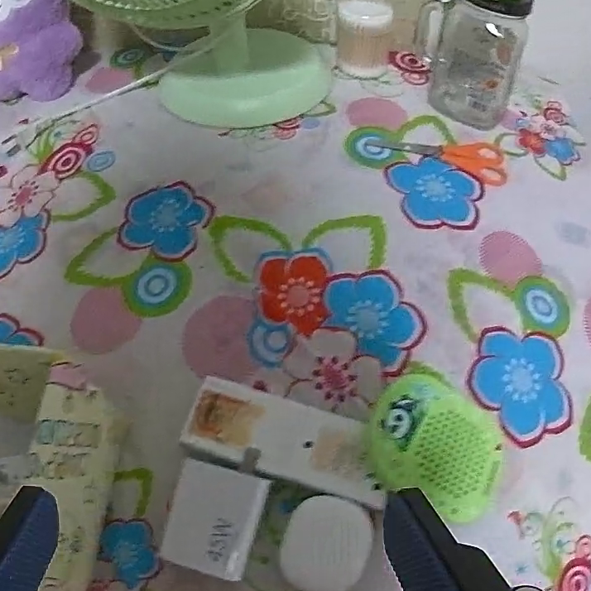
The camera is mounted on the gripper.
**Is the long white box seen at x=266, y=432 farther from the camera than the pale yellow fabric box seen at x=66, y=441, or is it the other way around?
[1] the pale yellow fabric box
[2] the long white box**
[2] the long white box

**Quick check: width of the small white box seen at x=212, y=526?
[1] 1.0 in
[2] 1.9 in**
[2] 1.9 in

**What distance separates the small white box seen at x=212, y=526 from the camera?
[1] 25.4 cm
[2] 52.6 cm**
[1] 25.4 cm

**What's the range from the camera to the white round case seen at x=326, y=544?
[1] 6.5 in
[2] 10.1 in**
[2] 10.1 in

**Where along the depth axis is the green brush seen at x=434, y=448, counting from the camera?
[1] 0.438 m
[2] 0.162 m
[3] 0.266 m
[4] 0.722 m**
[3] 0.266 m

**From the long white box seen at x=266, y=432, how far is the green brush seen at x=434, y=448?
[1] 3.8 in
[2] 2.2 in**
[1] 3.8 in

